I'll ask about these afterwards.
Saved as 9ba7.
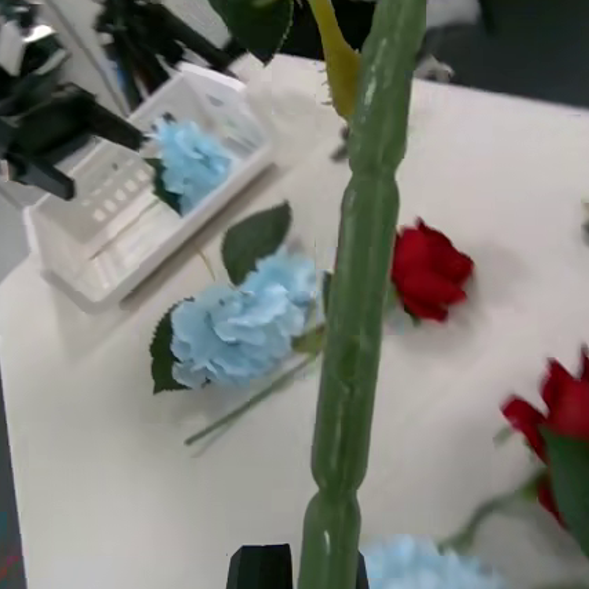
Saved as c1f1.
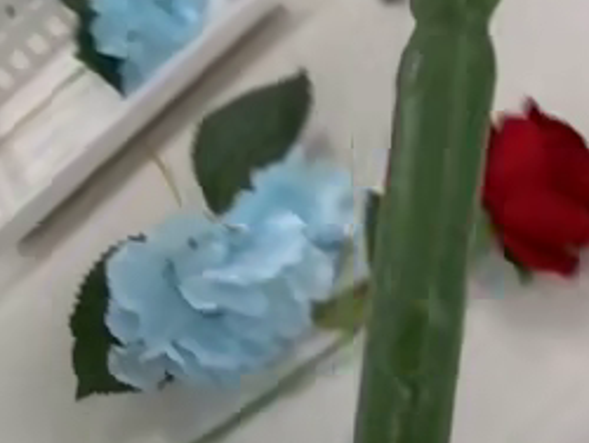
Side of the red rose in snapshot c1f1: right.
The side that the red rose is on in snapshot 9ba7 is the right.
